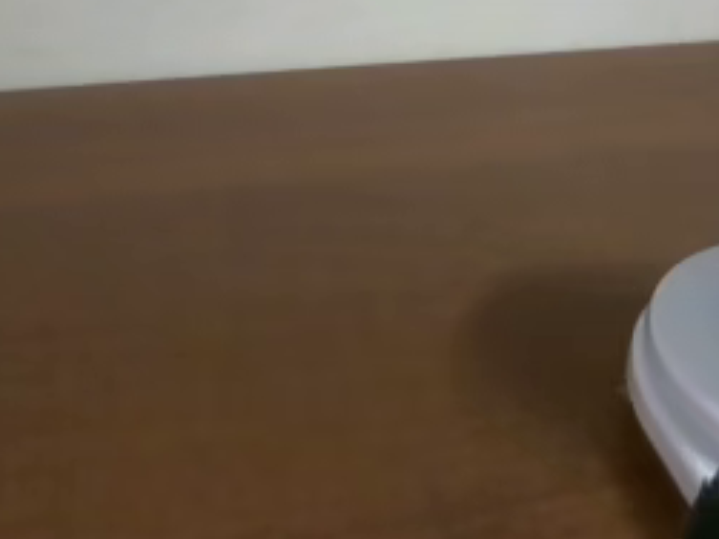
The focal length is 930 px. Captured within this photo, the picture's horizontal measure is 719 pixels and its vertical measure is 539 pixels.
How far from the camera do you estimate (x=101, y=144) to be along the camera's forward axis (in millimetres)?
529

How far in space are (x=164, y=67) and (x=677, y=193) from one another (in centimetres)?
33.0

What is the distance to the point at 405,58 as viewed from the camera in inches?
25.52

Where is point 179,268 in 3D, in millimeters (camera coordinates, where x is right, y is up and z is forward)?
(-85, 1, 431)

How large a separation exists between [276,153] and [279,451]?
0.229 meters

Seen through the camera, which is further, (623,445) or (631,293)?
(631,293)

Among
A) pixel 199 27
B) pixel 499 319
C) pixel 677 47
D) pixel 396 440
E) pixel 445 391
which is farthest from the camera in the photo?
pixel 677 47

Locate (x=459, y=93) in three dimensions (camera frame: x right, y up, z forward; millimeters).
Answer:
(64, 115, 607)

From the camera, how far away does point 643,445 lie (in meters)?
0.355

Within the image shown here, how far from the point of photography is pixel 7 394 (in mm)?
356

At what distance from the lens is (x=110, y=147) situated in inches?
20.72

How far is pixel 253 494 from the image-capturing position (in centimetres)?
32.3

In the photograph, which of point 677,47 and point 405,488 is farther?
point 677,47

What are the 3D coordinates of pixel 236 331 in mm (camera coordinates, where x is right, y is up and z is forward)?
(-53, -26, 395)

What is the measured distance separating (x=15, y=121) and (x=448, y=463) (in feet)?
1.169

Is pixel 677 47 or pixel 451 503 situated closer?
pixel 451 503

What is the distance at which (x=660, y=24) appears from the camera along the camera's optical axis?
0.680 meters

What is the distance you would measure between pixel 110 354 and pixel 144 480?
7.1 centimetres

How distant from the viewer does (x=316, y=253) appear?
0.446m

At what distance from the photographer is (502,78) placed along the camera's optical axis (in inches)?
24.88

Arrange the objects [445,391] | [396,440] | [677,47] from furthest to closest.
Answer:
[677,47] > [445,391] > [396,440]

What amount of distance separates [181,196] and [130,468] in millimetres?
190

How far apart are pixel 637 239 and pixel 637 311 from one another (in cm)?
5.9
